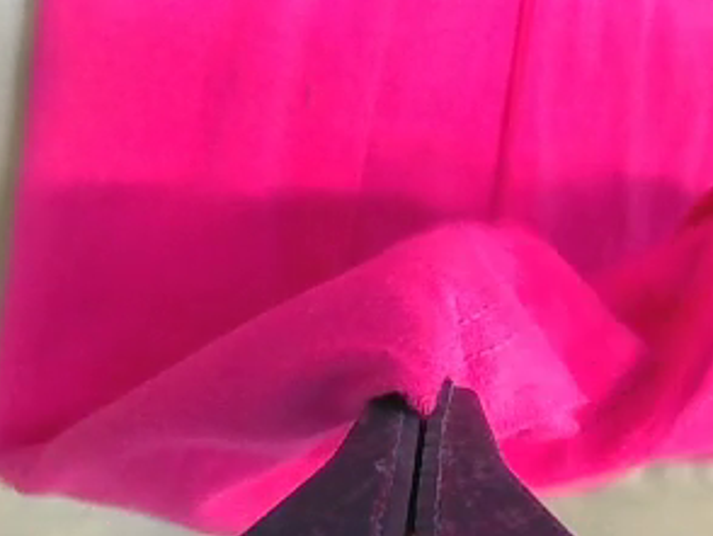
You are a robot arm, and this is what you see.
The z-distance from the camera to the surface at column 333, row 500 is 10 centimetres.
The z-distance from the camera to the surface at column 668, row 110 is 31 centimetres.
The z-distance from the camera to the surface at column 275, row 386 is 16 centimetres.
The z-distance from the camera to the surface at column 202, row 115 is 23 centimetres.
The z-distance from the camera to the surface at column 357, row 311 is 16 centimetres.
